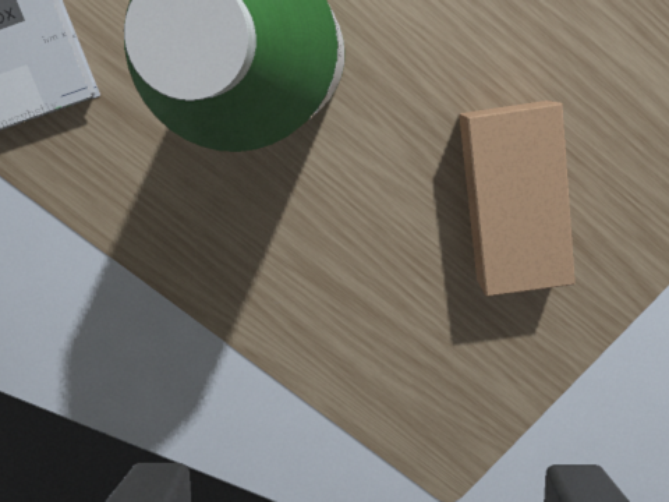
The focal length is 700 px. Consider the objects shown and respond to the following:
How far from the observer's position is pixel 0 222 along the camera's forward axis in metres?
0.381

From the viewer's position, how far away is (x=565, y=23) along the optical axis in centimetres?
34.4

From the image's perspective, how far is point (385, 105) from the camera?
357 millimetres

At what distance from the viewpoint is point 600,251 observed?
0.372m

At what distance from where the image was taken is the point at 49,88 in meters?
0.348

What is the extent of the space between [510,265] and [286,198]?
0.398ft

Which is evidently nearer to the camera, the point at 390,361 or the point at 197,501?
the point at 390,361

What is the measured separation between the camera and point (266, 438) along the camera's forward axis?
0.408 m

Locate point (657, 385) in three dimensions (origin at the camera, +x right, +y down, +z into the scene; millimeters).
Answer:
(183, 76, 391)

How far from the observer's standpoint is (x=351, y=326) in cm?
38.7

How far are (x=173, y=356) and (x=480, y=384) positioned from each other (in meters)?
0.175

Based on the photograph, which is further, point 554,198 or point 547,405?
point 547,405

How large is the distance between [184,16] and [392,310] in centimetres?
24.3

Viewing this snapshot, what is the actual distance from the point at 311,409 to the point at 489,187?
165mm

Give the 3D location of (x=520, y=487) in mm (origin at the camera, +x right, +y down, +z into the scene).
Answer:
(110, 140, 410)

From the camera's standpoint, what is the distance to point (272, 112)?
0.214 metres
